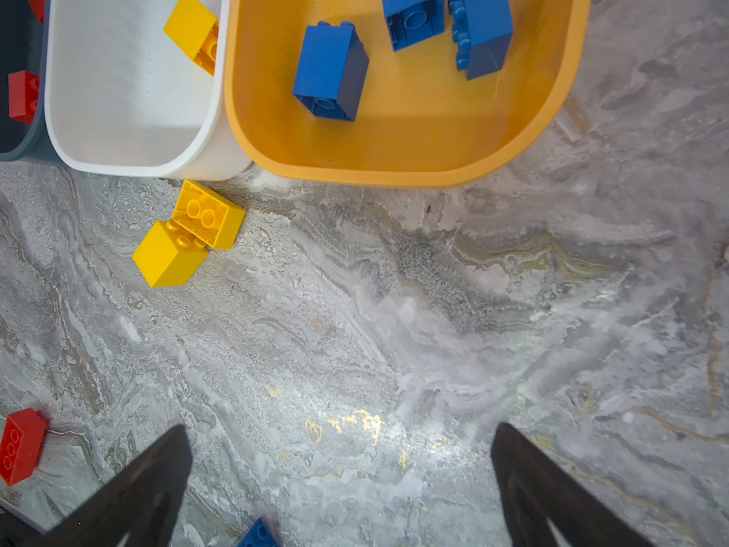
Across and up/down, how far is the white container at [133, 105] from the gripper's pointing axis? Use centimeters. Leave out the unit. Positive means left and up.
[18.0, 8.4]
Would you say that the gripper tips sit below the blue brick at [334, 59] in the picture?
yes
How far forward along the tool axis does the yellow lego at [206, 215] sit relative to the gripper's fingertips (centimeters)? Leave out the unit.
16.1
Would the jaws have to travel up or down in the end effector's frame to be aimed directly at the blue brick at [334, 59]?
up
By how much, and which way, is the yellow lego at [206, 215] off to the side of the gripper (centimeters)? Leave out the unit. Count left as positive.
9.6
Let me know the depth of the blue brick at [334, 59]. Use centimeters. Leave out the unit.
17.8
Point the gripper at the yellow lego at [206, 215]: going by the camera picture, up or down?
up
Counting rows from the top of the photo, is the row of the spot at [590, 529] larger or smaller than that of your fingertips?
larger
